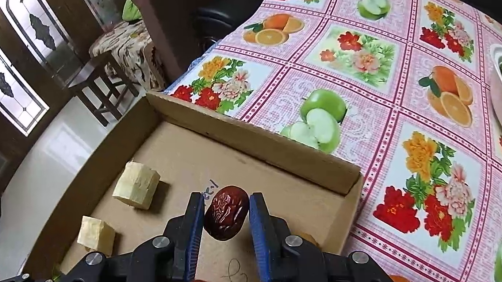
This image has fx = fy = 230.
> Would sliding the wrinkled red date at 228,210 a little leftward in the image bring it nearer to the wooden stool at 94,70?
yes
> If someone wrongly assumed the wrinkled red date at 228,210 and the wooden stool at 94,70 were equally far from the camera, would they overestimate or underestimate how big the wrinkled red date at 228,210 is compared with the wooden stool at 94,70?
overestimate
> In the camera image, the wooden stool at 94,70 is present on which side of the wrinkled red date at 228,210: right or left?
left
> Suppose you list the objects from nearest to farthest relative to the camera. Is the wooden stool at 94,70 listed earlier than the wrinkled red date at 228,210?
no
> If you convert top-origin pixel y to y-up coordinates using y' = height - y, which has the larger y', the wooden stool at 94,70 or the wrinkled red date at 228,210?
the wooden stool
